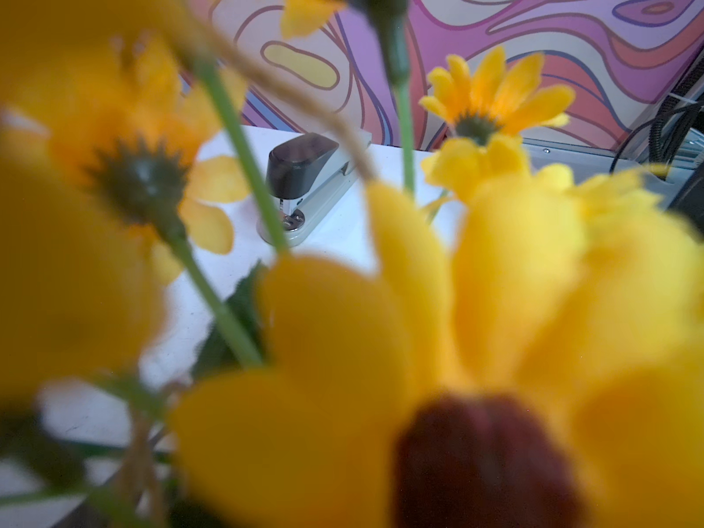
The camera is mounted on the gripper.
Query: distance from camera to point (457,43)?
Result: 362 mm
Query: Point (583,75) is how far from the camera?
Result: 400 mm
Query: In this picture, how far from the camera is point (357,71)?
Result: 365 mm
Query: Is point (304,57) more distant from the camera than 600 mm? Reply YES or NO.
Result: NO
